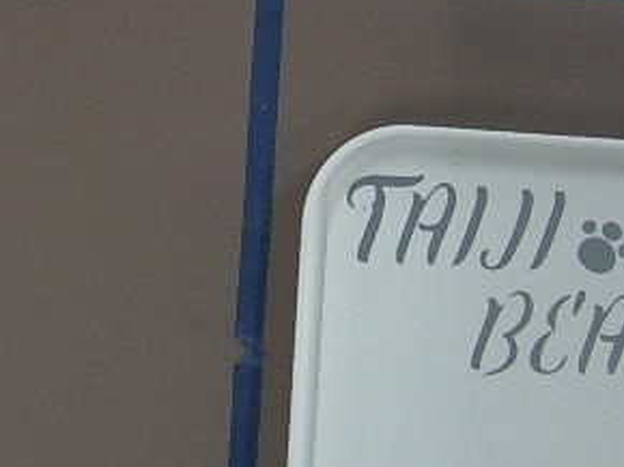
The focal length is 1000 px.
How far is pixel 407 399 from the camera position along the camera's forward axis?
0.36 m

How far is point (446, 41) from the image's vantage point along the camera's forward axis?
0.35 metres

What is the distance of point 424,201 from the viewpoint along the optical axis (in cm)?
35.6

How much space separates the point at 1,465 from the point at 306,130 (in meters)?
0.15

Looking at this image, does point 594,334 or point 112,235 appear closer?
point 112,235

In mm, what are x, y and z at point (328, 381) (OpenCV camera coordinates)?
(5, 51, 355)

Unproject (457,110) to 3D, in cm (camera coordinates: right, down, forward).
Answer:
(5.1, -4.3, 35.8)

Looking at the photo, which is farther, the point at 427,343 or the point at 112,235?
the point at 427,343

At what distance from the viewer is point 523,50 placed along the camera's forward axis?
1.184ft

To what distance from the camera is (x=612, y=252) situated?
372mm

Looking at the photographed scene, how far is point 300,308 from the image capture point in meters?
0.35

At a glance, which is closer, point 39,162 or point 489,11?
point 39,162

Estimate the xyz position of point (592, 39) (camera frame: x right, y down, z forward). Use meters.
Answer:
(0.100, -0.070, 0.366)

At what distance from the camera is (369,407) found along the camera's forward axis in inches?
14.13

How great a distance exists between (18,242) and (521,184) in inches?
6.95

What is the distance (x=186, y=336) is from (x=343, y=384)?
0.06 metres

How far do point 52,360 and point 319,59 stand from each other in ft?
0.45

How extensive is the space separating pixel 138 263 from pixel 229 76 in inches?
2.82

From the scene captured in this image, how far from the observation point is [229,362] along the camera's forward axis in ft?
1.15

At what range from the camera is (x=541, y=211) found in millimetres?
365

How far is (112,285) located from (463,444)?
0.14 m
